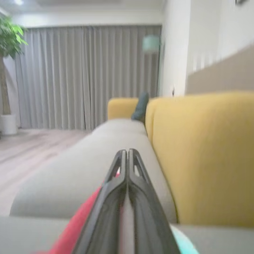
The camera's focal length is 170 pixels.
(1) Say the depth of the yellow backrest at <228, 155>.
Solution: 0.44 metres
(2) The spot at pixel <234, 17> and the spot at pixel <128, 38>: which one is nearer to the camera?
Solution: the spot at pixel <234, 17>
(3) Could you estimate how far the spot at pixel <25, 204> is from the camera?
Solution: 0.54 metres
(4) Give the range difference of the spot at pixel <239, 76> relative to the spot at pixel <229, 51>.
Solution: -0.62 metres
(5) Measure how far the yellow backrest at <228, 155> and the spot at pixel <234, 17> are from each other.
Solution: 1.45 metres
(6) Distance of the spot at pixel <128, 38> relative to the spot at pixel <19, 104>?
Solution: 2.71 metres
